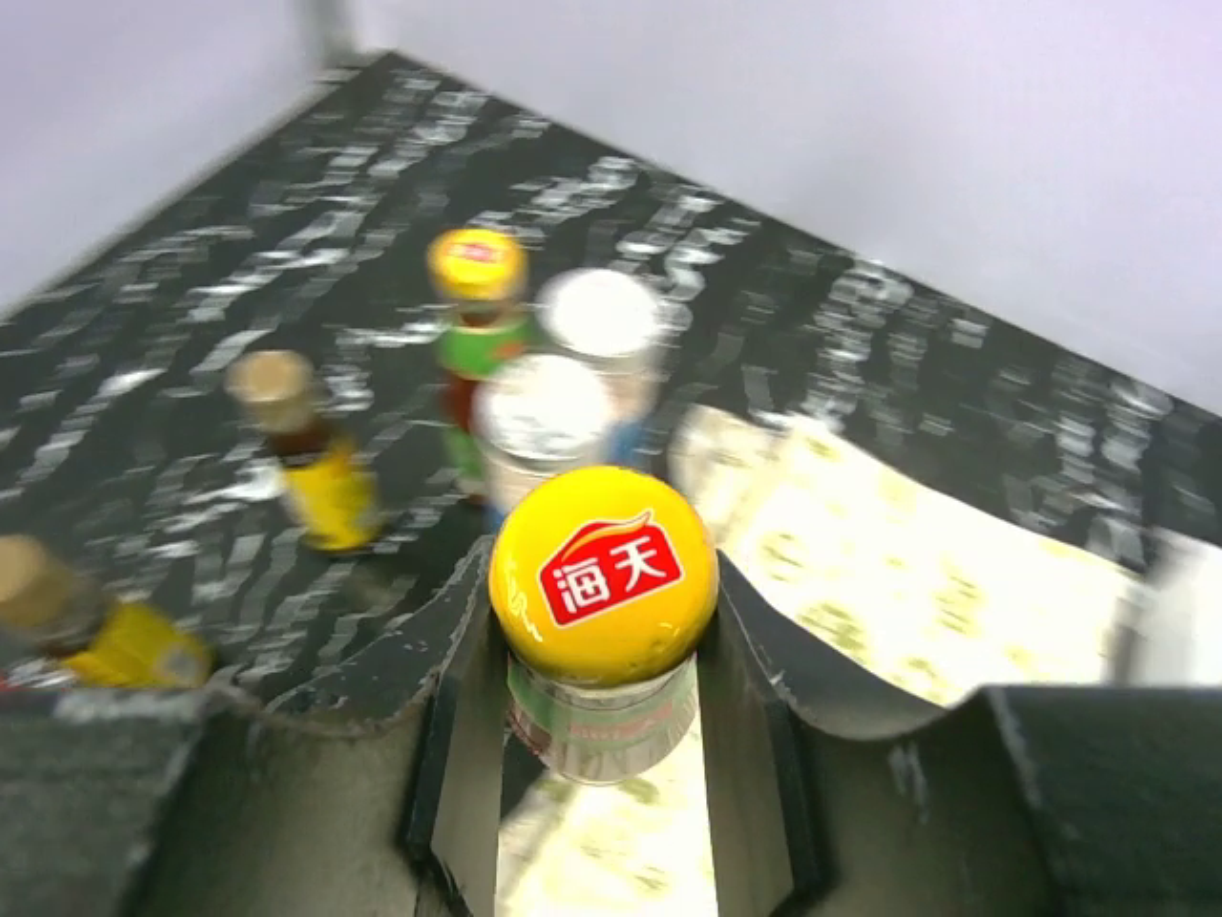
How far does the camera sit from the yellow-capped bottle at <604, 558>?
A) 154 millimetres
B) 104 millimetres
B) 104 millimetres

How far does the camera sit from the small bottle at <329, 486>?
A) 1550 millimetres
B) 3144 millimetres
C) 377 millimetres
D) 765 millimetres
C) 377 millimetres

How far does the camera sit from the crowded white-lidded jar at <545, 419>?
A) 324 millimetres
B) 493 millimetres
A) 324 millimetres

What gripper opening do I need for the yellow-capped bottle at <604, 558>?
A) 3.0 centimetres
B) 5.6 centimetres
A) 3.0 centimetres

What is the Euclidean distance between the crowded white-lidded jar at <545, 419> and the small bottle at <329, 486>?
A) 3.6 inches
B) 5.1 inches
B) 5.1 inches

